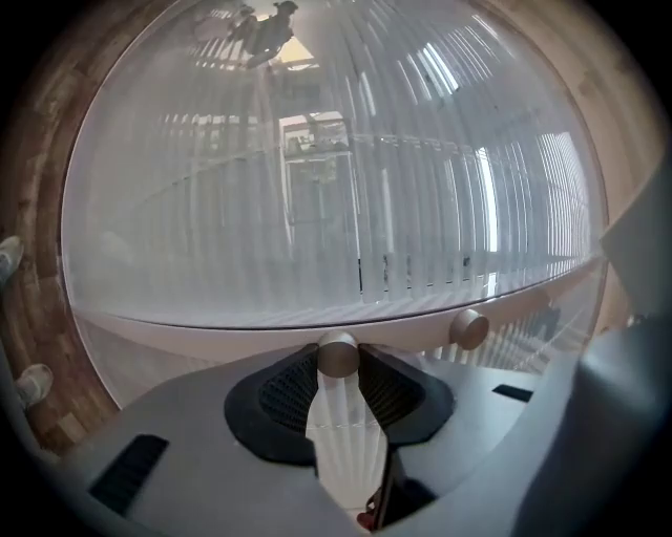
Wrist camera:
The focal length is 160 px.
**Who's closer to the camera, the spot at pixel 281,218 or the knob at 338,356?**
The knob at 338,356.

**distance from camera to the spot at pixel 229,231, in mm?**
Roughly 128 mm.

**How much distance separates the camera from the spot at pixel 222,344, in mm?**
Roughly 120 mm.

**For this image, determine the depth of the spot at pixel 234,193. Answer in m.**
Roughly 0.131 m.

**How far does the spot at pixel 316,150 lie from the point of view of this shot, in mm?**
Roughly 118 mm.

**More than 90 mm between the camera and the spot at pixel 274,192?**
Yes.

